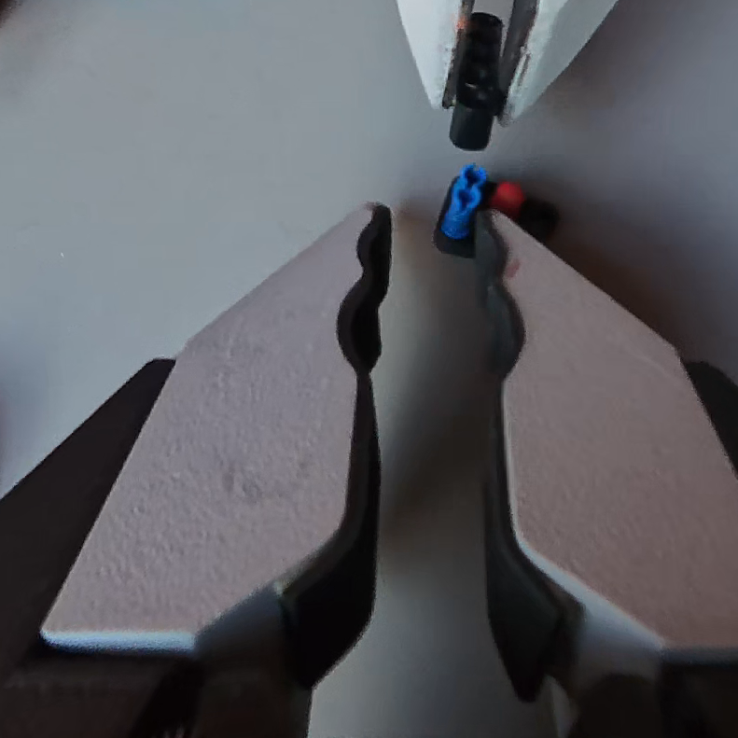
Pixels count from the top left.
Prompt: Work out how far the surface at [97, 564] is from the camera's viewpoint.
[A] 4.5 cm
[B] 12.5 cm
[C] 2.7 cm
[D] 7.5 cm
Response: [D] 7.5 cm

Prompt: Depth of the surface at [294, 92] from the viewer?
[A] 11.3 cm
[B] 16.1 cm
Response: [B] 16.1 cm

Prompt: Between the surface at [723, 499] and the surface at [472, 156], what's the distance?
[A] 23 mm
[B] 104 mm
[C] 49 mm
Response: [B] 104 mm

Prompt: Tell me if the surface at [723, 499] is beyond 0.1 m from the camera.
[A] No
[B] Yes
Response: [A] No

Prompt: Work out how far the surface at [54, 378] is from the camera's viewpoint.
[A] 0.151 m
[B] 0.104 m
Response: [A] 0.151 m

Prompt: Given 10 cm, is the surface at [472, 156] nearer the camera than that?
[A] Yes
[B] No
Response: [B] No

